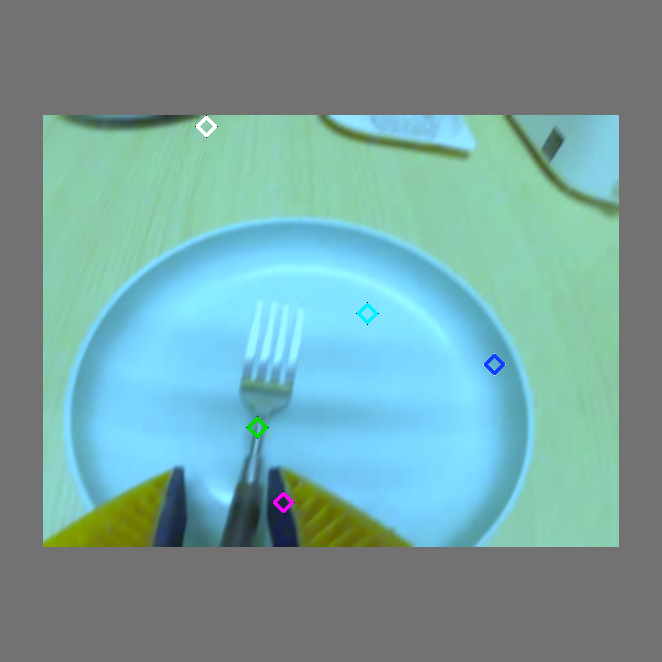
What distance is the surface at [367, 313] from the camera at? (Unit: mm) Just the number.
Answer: 224
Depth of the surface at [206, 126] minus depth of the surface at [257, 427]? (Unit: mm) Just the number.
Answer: 130
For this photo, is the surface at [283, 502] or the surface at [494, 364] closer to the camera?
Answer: surface at [283, 502]
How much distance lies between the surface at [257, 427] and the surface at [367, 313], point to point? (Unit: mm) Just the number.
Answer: 88
